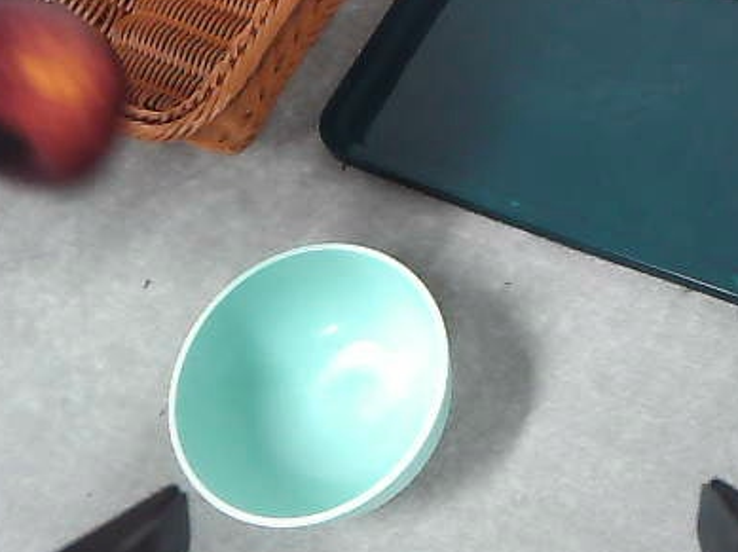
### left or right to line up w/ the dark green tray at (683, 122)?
Right.

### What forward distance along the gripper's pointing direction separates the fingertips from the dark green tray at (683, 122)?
30.1 centimeters.

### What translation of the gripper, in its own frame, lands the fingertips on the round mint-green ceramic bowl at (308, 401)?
Left: 6.2 centimeters, then down: 11.1 centimeters, then forward: 24.5 centimeters.

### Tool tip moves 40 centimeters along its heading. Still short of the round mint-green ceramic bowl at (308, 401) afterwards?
No.

